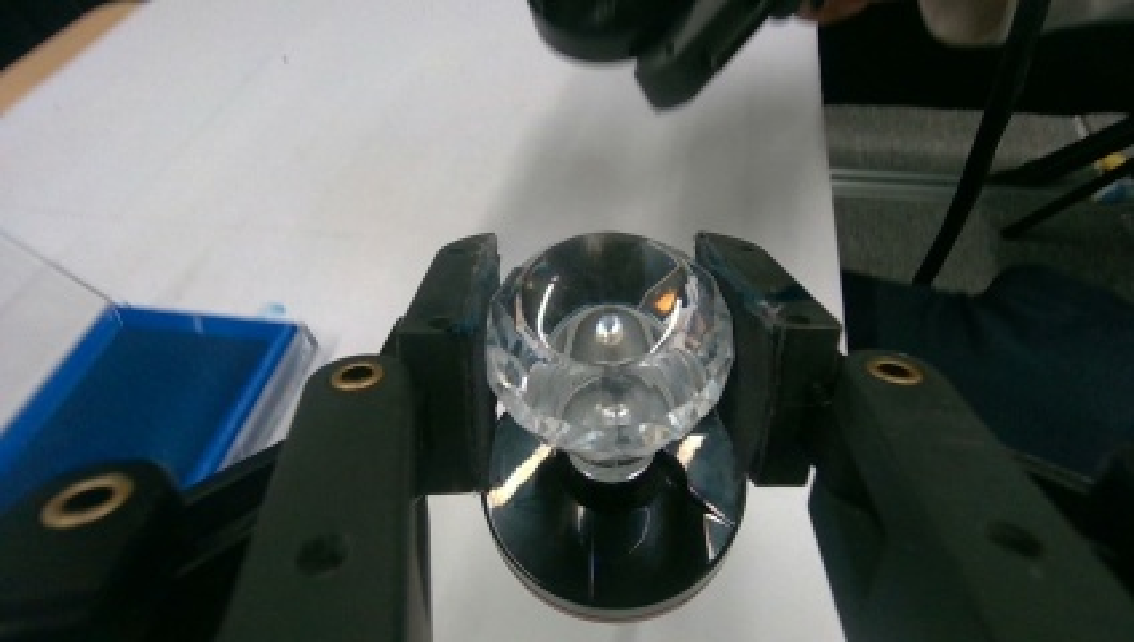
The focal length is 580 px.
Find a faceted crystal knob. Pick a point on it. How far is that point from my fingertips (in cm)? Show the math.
Where the fingertips would meet: pixel (593, 296), depth ≈ 10.8 cm
Faceted crystal knob: pixel (608, 354), depth ≈ 8.6 cm
Ahead = object depth - fingertip depth = 8.6 - 10.8 = -2.2 cm
Right of the fingertips ≈ 0.1 cm
Down from the fingertips ≈ 0.9 cm
Distance = √(ahead² + right² + down²) = √((-2.2)² + 0.1² + 0.9²) = 2.4 cm
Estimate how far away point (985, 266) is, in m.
1.076
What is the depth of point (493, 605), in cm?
16.7
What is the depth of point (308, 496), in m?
0.058
